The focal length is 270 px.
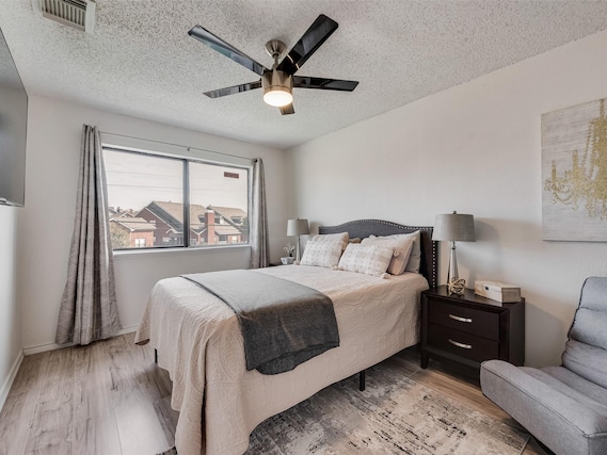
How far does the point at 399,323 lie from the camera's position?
2242mm

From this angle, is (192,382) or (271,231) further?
(271,231)

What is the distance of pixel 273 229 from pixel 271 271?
1.74 meters

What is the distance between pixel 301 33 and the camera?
6.11 ft

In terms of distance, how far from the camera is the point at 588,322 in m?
1.62

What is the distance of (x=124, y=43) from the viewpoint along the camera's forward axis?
2.02m

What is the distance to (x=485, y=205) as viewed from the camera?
2342mm

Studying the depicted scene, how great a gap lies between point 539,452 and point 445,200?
1.92 metres

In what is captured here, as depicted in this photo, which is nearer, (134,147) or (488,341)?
(488,341)

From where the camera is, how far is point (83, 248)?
2.96 m

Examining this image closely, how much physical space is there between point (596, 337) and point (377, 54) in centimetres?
240

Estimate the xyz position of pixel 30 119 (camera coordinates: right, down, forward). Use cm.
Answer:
(-272, -108, 285)

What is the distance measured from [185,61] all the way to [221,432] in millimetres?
2541

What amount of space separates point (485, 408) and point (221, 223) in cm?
371

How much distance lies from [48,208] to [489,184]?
4.31 m

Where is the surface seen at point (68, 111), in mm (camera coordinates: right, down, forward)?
(-2491, -1241, 3015)

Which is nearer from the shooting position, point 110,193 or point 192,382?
point 192,382

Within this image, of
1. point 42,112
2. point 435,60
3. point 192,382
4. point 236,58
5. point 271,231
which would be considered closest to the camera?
point 192,382

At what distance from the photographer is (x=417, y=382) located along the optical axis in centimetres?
211

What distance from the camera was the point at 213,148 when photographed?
3.97 m

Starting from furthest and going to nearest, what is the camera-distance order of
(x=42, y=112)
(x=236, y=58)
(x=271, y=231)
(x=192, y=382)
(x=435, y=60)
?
(x=271, y=231) → (x=42, y=112) → (x=435, y=60) → (x=236, y=58) → (x=192, y=382)

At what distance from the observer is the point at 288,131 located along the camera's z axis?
382cm

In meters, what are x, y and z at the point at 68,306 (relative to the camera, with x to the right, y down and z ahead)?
(-2.41, 0.82, 2.92)
